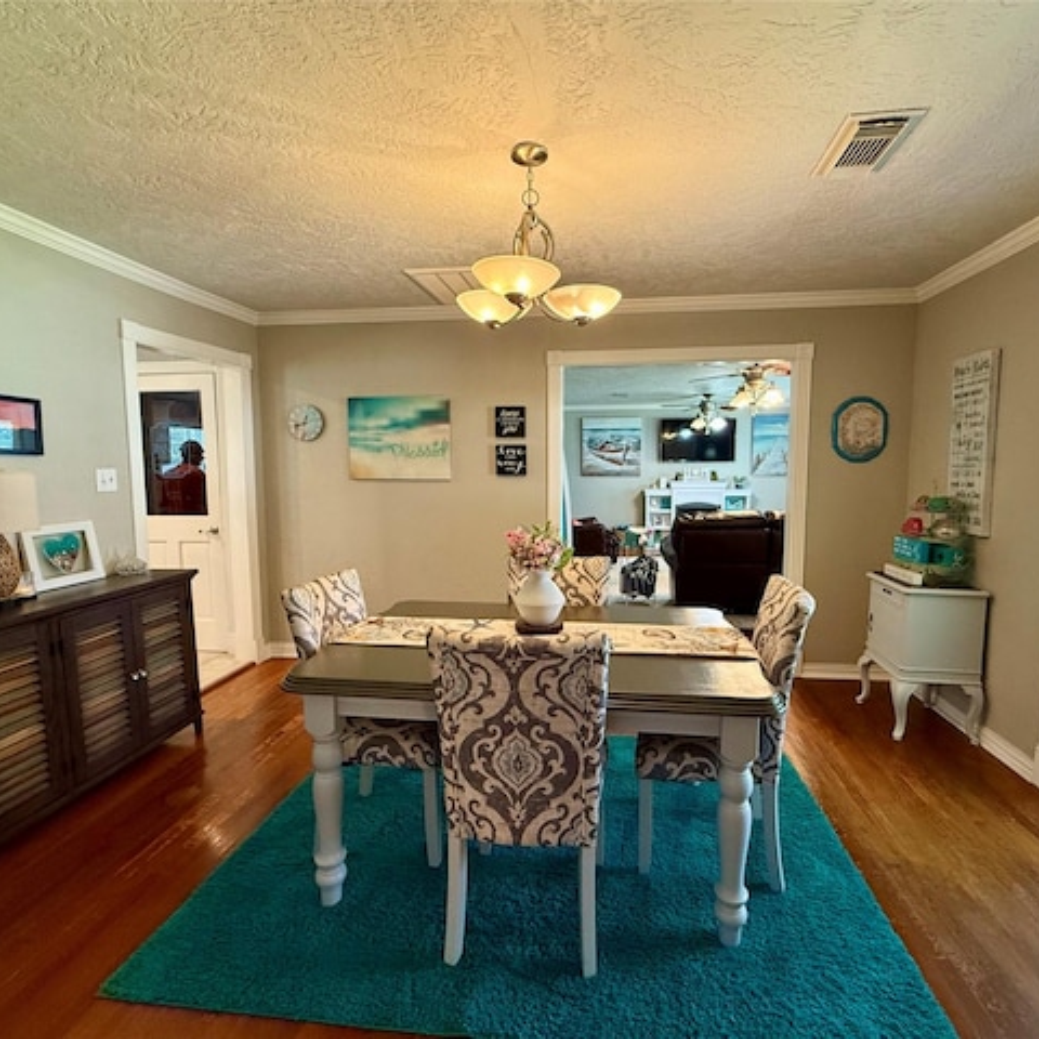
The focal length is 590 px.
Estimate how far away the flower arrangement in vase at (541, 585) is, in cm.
197.4
